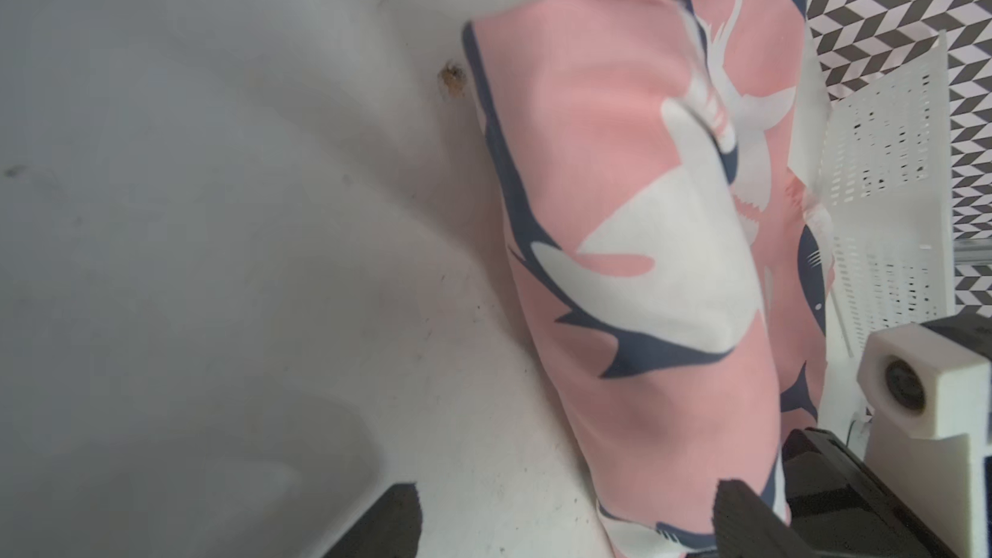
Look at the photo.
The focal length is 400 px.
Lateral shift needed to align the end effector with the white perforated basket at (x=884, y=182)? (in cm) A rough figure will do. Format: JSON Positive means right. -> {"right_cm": 33}
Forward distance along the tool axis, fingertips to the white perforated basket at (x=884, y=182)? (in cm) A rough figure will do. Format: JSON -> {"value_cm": 30}
